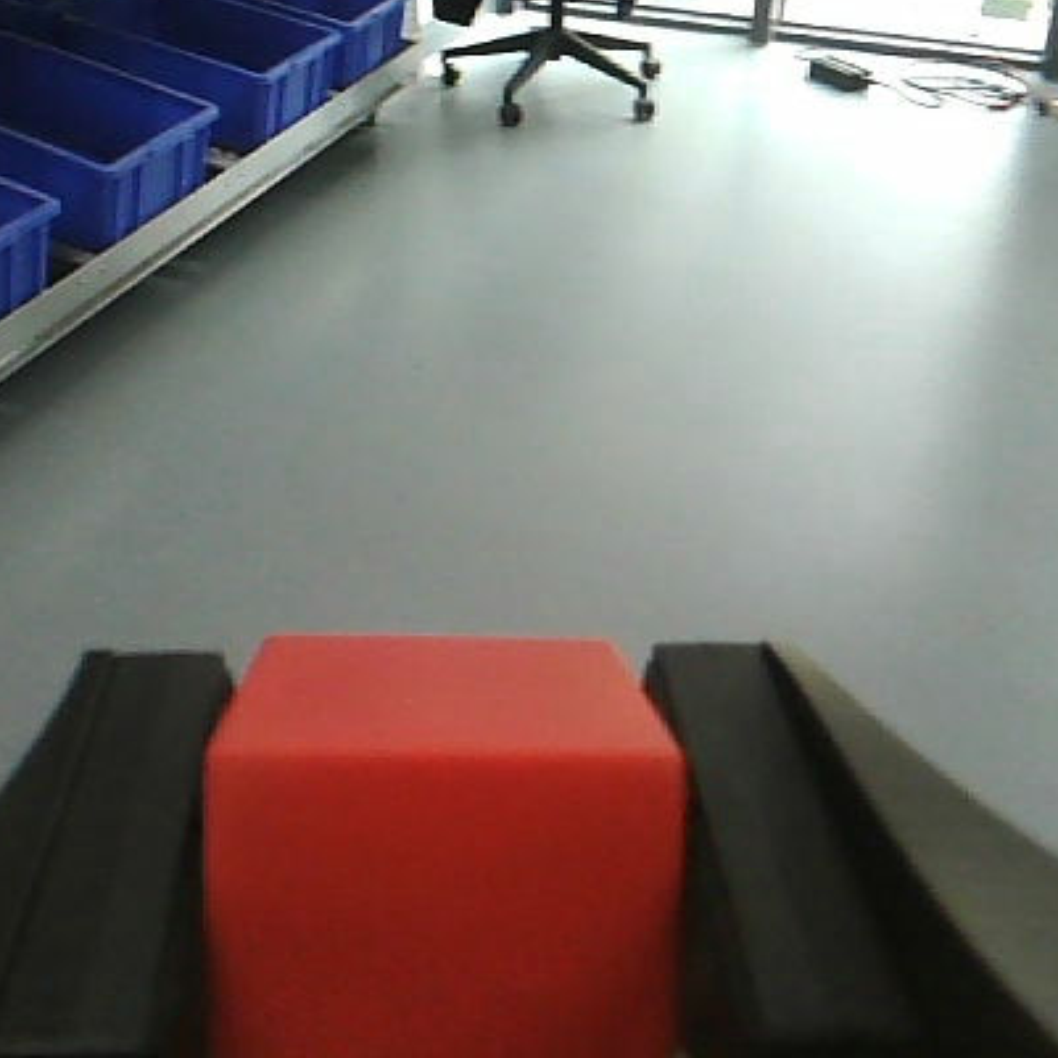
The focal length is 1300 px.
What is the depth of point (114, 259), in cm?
229.6
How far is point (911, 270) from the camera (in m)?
2.603
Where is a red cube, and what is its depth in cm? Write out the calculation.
Location: (447, 813)
Endpoints: (207, 846), (682, 846)
Size in pixels = 682 - 207 = 475 px
Physical size ~ 3.3 cm
Depth = focal length * physical size / size in pixels = 1300 * 3.3 / 475 = 9.0 cm
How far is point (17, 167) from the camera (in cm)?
222.9
